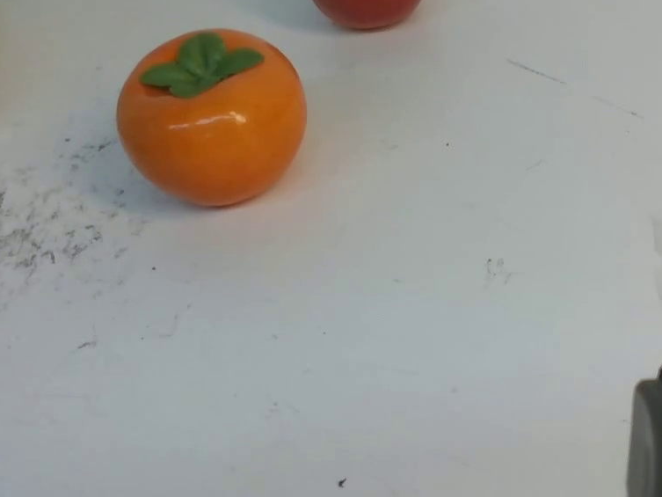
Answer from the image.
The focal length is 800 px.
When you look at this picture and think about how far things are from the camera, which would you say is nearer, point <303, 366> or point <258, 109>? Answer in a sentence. Comparing point <303, 366> and point <258, 109>, the smaller distance from the camera belongs to point <303, 366>.
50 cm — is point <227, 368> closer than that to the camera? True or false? True.
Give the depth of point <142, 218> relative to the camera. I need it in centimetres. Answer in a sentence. From where the picture was taken, point <142, 218> is about 39.1 cm away.
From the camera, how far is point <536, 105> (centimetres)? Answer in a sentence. The depth of point <536, 105> is 41.1 cm.
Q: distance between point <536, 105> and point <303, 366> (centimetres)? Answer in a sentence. A string stretched from point <536, 105> to point <303, 366> would measure 19.8 cm.
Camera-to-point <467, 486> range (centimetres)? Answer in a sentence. The z-distance from the camera to point <467, 486> is 25.8 cm.
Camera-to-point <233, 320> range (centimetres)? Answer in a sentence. In this image, the depth of point <233, 320> is roughly 33.1 cm.
